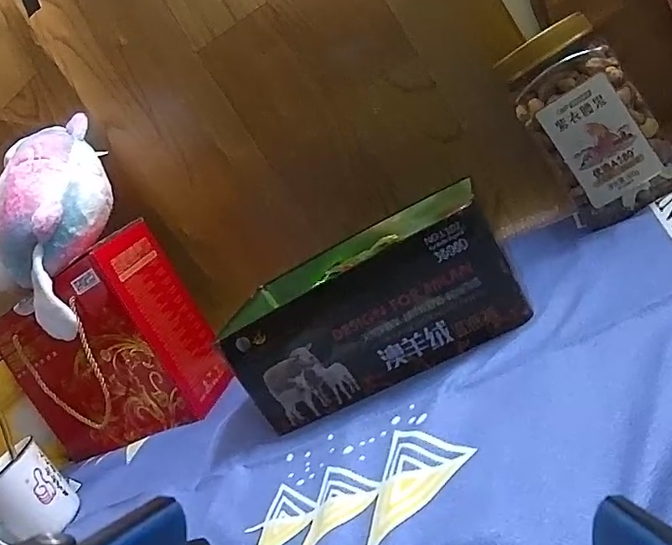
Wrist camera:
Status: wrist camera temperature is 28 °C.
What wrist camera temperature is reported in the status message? 28 °C
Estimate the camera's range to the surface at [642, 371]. about 25.9 centimeters
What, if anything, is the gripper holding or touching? The gripper does not appear to be holding anything.
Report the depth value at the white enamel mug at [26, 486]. about 51.1 centimeters
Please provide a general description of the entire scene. Several items are arranged on a blue cloth printed with white and yellow triangular patterns, in front of a wooden surface. A red box with a rope handle has a pastel plush toy on top of it, and a white mug is partly visible nearby. A dark open-topped box with pictures of sheep occupies the middle, and a clear jar of nuts with a gold lid is on the right.
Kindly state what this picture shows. The picture shows a tilted view of a blue cloth-covered surface bearing boxes, a plush toy, a mug and a jar of nuts, with the tips of a gripper at the lower edge.
